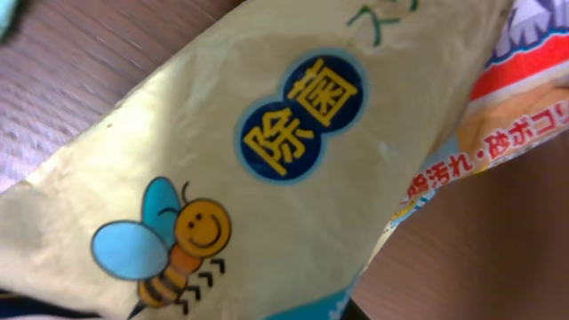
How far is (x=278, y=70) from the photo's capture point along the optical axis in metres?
0.086

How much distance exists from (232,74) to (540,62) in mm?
119

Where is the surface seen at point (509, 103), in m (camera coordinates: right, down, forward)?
(0.090, -0.022, 0.113)

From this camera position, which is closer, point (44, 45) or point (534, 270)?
point (44, 45)

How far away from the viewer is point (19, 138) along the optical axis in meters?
0.084

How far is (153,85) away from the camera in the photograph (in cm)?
8.8

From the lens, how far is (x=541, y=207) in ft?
0.593

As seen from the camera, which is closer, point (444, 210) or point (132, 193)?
point (132, 193)

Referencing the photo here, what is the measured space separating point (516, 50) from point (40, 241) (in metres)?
0.176

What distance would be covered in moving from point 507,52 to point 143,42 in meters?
0.135

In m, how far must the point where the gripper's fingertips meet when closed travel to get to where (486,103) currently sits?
0.101

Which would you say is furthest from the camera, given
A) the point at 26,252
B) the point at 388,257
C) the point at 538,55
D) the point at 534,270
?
the point at 534,270

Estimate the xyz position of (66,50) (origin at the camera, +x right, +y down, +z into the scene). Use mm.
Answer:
(-62, -31, 82)

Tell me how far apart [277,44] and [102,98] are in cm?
5.6

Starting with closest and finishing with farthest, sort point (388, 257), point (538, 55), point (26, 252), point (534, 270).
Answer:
point (26, 252) → point (538, 55) → point (388, 257) → point (534, 270)

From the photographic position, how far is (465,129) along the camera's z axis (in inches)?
4.41

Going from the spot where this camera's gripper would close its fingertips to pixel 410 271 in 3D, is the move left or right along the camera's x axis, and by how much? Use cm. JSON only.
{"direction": "right", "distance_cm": 7.0}

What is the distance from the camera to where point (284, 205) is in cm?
7.6

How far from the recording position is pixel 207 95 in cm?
8.5

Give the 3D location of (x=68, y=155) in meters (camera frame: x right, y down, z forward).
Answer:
(-0.064, -0.001, 0.085)

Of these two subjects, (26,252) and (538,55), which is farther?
(538,55)

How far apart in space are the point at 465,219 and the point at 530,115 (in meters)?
0.069

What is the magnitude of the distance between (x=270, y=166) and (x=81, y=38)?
2.60 inches

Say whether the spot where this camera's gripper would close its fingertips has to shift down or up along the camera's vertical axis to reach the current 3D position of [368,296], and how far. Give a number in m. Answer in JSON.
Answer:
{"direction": "down", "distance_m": 0.037}

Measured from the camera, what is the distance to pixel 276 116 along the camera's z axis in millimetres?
82

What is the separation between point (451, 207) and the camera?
0.153 metres

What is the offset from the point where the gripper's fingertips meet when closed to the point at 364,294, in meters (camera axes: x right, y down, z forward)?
(0.043, 0.035, 0.053)
